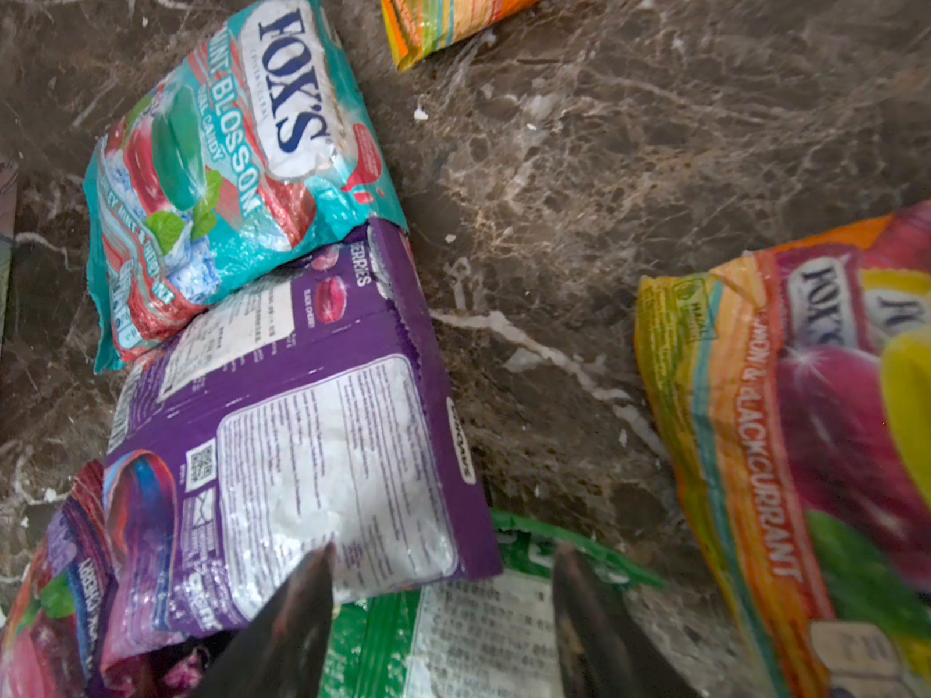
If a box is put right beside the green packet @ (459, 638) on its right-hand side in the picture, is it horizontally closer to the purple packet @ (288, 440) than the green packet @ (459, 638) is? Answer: no
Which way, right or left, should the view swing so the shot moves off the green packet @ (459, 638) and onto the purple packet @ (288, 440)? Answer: left
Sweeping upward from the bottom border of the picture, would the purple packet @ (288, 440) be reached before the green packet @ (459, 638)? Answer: no
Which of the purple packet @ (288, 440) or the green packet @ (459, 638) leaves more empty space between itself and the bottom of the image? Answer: the purple packet
